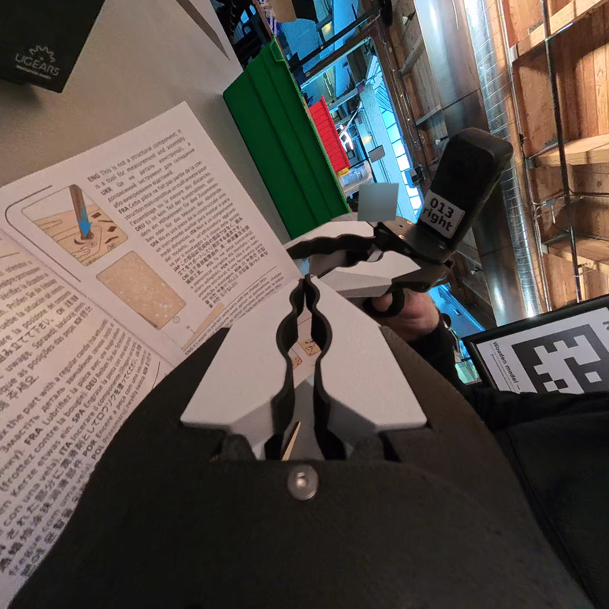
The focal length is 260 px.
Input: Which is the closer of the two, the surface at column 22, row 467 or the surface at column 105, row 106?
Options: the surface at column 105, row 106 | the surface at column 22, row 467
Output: the surface at column 22, row 467
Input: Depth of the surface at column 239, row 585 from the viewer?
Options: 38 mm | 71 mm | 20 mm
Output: 38 mm
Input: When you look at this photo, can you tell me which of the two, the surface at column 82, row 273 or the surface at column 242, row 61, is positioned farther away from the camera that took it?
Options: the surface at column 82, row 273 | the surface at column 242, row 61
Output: the surface at column 242, row 61
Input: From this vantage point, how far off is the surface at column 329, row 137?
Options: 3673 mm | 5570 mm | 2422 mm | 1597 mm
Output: 1597 mm
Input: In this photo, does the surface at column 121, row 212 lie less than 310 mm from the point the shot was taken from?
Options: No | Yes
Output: Yes
